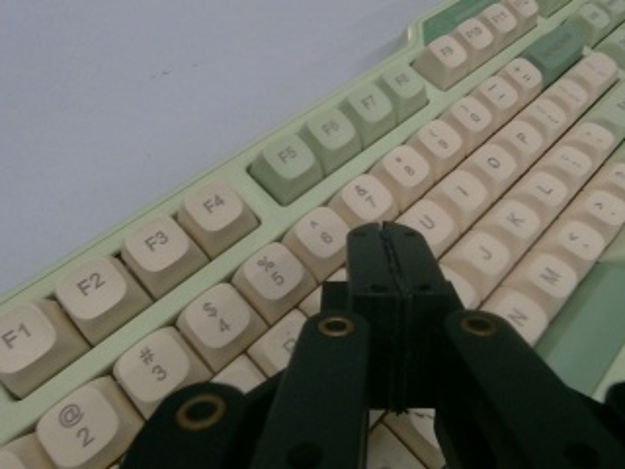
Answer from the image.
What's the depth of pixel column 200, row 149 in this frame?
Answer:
7.4 in.
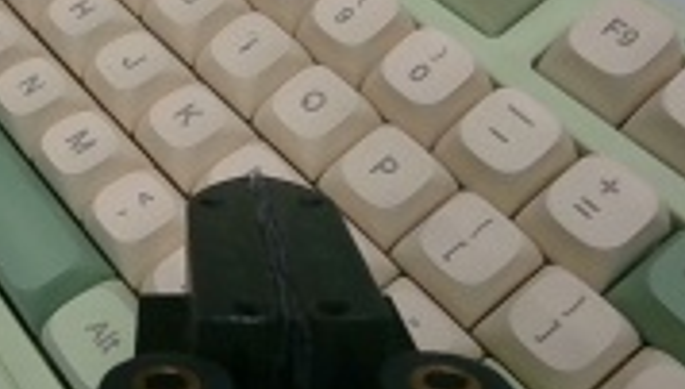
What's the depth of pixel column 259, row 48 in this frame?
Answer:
6.4 in.
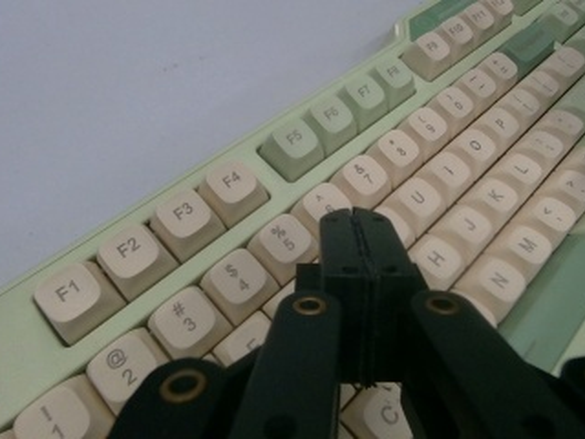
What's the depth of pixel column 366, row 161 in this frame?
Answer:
5.6 in.
